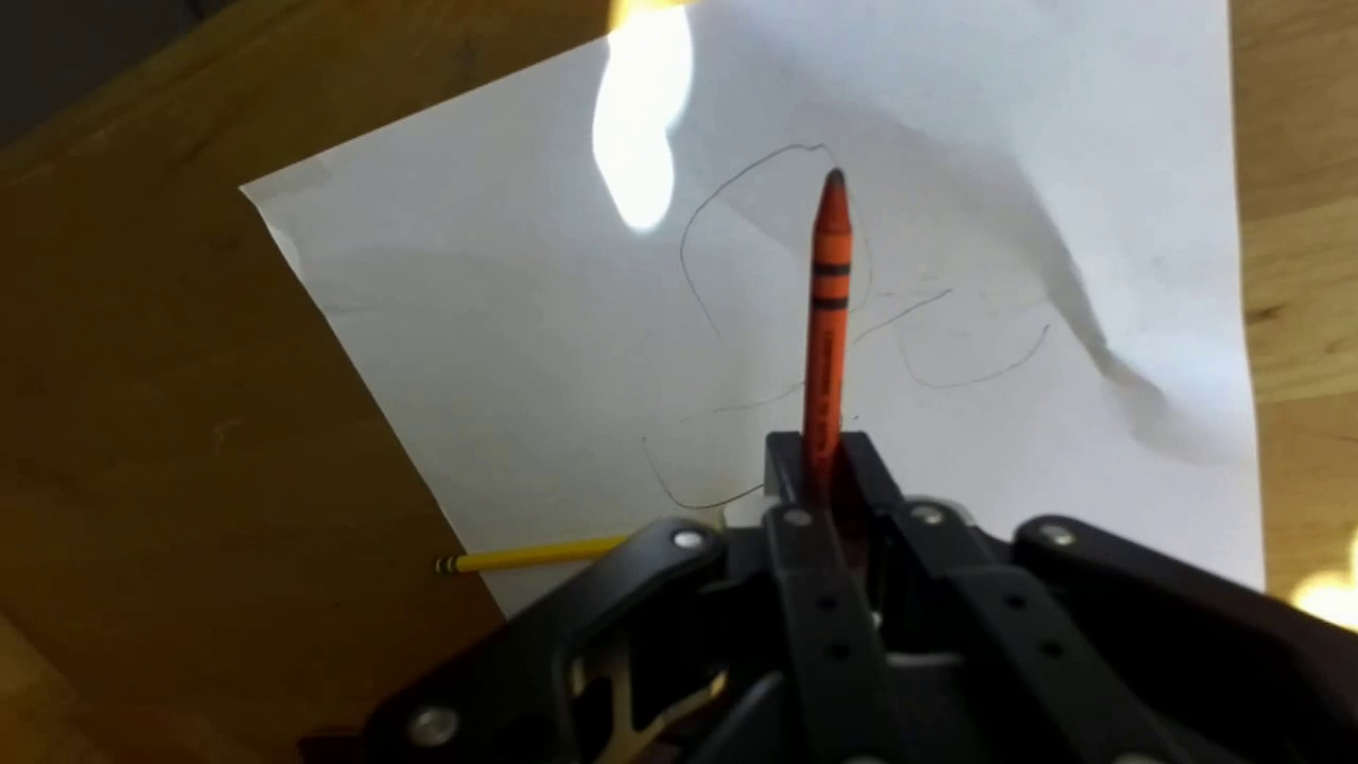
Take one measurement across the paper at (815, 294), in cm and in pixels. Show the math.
Real size ~ 29.0 cm
Edges: (309, 294), (1239, 294)
Size in pixels = 1239 - 309 = 930 px
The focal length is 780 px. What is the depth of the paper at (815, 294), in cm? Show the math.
Distance = focal length * real size / size in pixels = 780 * 29.0 / 930 = 24.3 cm
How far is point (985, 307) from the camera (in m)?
0.215
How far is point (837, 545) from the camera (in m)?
0.119
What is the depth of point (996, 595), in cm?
9.9
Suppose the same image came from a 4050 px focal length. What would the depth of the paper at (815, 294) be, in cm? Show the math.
Distance = focal length * real size / size in pixels = 4050 * 29.0 / 930 = 126.3 cm
